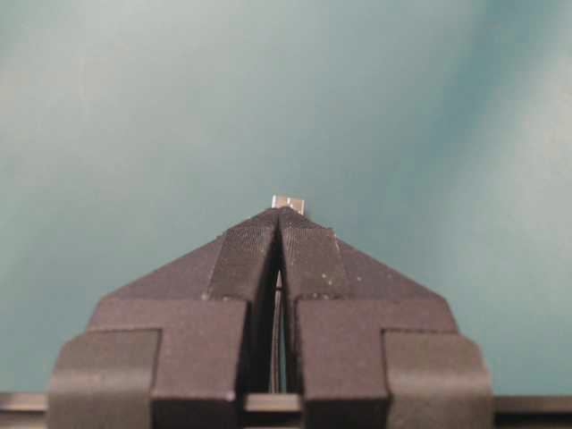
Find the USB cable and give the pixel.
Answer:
(289, 202)

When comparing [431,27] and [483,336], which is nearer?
[483,336]

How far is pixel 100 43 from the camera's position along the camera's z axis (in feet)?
0.73

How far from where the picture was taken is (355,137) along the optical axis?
0.22 meters

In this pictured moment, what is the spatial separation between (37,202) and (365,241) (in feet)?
0.37

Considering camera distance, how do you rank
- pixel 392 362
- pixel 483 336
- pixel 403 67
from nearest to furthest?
1. pixel 392 362
2. pixel 483 336
3. pixel 403 67

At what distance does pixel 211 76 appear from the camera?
220 mm

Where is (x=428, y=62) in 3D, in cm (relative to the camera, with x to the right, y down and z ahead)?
(5.9, -6.5, 23.6)

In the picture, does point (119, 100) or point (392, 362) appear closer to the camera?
point (392, 362)

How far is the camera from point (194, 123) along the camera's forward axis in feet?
0.69

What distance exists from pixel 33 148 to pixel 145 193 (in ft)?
0.14

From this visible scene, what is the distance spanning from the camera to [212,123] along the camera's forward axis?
21.1 centimetres

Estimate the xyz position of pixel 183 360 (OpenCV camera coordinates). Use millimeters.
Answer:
(-13, 17, 73)

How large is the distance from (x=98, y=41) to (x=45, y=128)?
4.2 cm

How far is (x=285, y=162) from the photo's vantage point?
0.21 meters

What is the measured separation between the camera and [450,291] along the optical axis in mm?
199

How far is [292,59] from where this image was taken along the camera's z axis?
228mm

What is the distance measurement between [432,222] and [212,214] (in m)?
0.08
